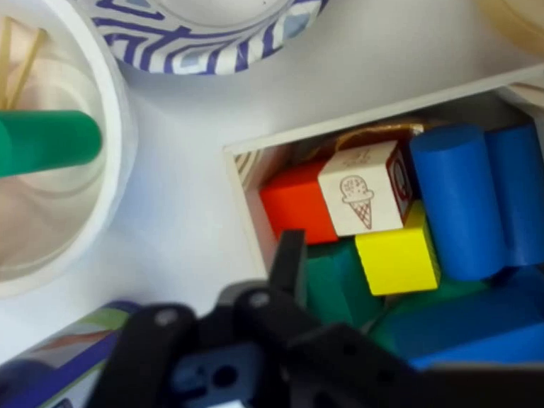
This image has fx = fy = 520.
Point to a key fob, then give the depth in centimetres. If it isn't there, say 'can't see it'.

can't see it

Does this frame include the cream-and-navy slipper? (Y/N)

N

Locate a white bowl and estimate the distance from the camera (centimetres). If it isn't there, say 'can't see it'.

(117, 167), 23.2 cm

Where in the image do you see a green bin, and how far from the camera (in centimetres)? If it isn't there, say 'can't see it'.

can't see it

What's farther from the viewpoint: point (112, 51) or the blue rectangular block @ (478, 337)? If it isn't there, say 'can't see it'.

point (112, 51)

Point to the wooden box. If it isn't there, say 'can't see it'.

(386, 108)

